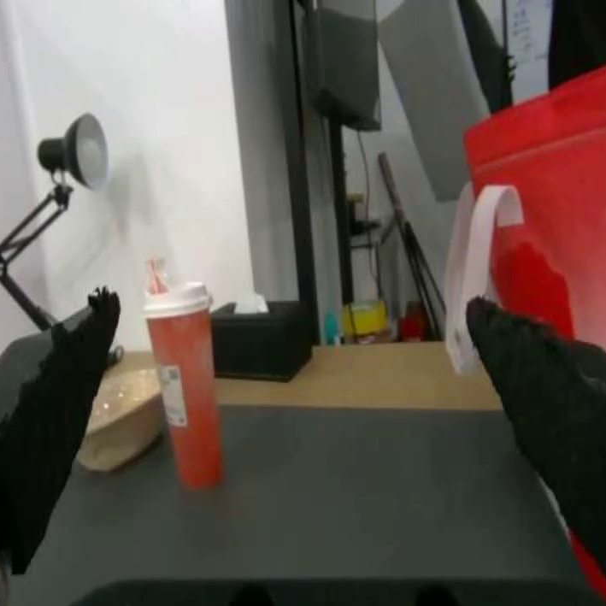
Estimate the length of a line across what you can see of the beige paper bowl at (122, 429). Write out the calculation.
True span ≈ 16.5 cm
Edges: (111, 469), (141, 370)
Span in the image = √((141 - 111)² + (469 - 370)²) = 103 px
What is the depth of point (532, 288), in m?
0.301
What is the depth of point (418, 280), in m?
2.724
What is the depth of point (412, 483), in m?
0.479
